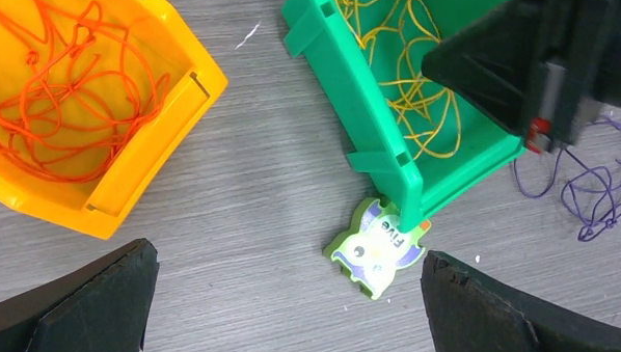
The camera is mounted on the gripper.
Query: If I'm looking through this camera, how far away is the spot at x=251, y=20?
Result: Estimated at 306 millimeters.
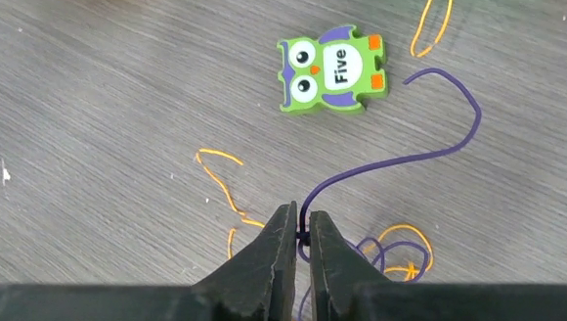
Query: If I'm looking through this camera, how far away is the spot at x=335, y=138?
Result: Estimated at 283 millimeters.
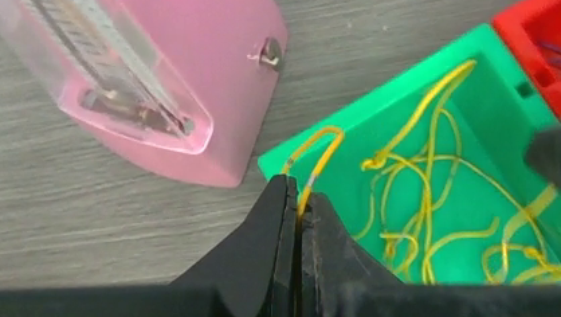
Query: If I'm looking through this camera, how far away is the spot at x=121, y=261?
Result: Estimated at 334 millimeters.
